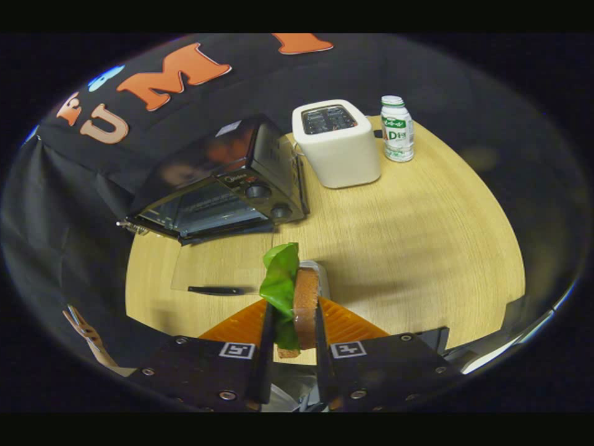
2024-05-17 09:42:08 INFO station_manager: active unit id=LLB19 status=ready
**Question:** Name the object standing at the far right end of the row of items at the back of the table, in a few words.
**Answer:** White and green bottle

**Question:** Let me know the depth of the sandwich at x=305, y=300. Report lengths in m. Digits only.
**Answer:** 0.125

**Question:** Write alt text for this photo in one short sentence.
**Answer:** A robot gripper holds bread and a green leaf over a wooden table with kitchen appliances.

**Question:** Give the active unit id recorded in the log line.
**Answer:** LLB19

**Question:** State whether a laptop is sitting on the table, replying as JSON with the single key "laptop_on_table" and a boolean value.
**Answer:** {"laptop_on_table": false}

